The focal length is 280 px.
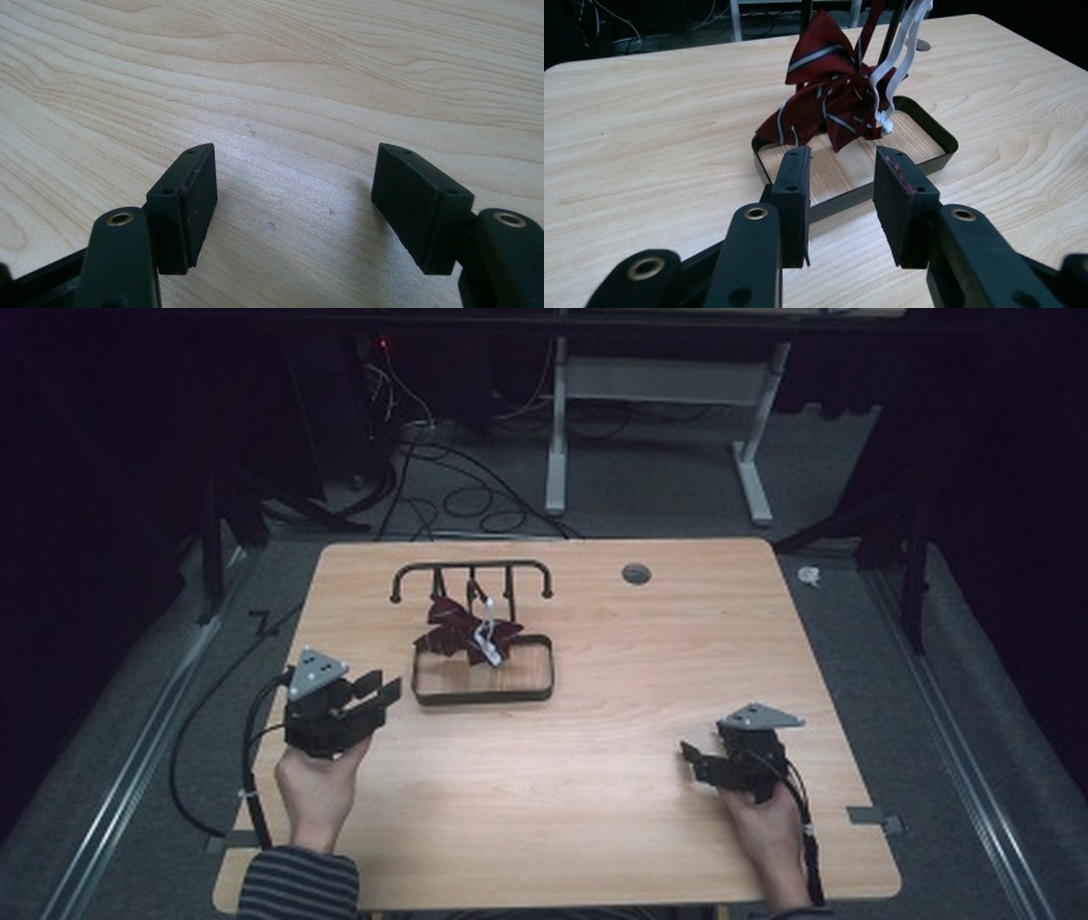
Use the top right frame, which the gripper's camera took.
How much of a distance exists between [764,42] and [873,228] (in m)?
0.344

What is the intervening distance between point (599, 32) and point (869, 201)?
1.713m

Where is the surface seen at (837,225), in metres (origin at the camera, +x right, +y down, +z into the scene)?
(0.019, 0.063, 0.248)

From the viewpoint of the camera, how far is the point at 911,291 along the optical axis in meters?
0.216

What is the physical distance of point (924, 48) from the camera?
1.602ft

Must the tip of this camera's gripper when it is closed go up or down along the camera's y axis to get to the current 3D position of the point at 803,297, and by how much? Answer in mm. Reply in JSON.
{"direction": "down", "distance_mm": 99}

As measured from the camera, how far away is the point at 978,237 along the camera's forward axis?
6.0 cm

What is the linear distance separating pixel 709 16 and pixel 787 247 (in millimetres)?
1976

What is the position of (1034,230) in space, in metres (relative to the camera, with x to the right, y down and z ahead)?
(0.207, 0.072, 0.262)

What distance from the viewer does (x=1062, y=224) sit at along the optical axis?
270 mm

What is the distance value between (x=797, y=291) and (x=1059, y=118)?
42.2cm

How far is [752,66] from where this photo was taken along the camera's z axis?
400 mm

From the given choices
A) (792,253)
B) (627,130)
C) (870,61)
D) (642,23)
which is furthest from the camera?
(642,23)

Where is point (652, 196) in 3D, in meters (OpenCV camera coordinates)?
(-0.147, 0.038, 0.249)

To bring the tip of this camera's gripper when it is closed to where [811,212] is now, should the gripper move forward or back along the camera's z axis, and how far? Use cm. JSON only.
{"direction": "forward", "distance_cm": 11.5}

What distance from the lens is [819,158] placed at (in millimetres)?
285

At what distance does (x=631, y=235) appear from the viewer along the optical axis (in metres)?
0.224

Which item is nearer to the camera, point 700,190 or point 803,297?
point 803,297

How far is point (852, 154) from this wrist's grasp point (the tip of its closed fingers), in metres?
0.181

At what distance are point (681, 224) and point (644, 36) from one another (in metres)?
1.760

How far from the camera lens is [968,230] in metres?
0.062

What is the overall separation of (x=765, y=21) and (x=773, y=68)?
1.696 metres

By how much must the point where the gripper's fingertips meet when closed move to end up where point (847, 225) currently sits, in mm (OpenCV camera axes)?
(18, 56, 135)

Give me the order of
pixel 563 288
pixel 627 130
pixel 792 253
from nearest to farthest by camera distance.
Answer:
pixel 792 253, pixel 563 288, pixel 627 130

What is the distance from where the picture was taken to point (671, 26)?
4.631 ft

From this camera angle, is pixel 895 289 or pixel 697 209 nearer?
pixel 895 289

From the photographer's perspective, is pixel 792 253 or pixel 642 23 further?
pixel 642 23
